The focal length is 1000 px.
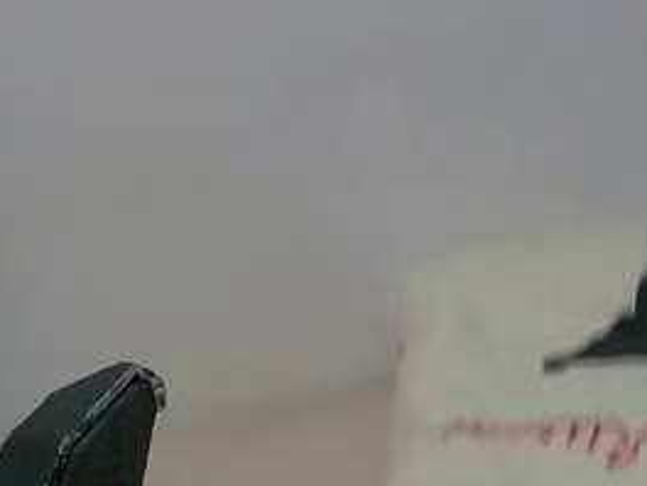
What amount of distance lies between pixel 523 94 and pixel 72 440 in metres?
0.81

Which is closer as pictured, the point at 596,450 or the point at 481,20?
the point at 596,450

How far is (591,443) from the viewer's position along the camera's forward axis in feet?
2.04

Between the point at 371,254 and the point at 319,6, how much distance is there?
0.22 metres

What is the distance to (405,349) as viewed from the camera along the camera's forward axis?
34.86 inches

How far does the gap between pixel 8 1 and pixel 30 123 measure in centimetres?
10.5

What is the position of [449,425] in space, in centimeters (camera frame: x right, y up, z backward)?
(8.9, -12.9, -69.9)

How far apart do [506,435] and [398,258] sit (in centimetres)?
27.1

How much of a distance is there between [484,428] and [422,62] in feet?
1.10

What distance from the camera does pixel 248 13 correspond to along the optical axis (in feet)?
2.84

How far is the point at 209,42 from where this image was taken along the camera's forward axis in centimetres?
87.5

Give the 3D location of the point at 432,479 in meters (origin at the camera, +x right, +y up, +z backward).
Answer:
(0.069, -0.150, -0.627)

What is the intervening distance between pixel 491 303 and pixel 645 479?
30.3 centimetres

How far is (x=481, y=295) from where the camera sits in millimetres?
870

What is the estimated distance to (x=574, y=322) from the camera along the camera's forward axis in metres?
0.79

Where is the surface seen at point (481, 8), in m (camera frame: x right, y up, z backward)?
(0.134, 0.199, -0.849)

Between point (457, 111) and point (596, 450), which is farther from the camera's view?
point (457, 111)

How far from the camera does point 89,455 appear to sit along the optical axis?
3.52 inches

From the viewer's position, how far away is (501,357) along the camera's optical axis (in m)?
0.78

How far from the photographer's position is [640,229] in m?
0.87
